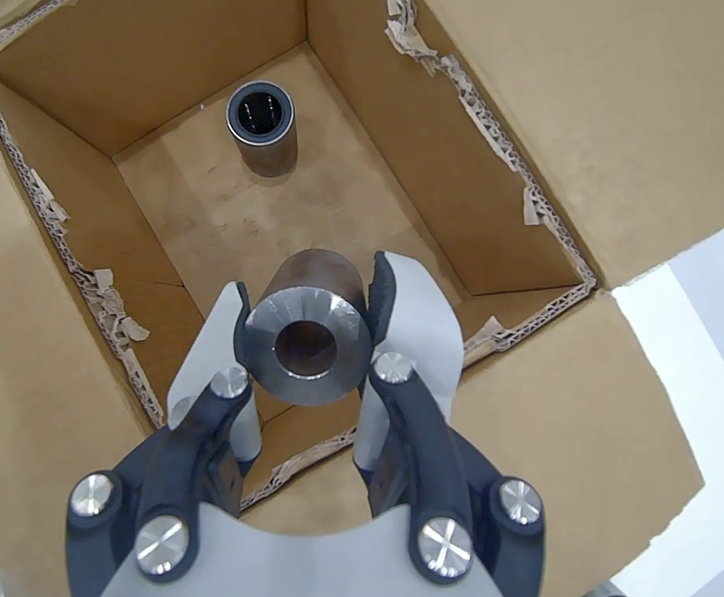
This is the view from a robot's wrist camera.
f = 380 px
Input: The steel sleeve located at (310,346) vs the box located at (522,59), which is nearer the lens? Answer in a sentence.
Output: The nearer one is the steel sleeve.
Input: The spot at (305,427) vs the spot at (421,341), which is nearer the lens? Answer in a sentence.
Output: The nearer one is the spot at (421,341).
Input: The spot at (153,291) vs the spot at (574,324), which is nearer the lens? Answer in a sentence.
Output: The nearer one is the spot at (574,324).
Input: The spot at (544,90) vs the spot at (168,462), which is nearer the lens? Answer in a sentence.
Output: The nearer one is the spot at (168,462).
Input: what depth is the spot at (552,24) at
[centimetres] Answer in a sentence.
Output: That's 18.3 centimeters.
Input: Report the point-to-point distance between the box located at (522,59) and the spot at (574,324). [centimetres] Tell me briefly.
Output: Looks like 13.5 centimeters.
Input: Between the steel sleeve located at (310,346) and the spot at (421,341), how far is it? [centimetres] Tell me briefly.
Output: About 3.2 centimeters, straight-line.
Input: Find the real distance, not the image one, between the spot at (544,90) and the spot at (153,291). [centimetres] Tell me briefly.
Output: About 26.5 centimeters apart.
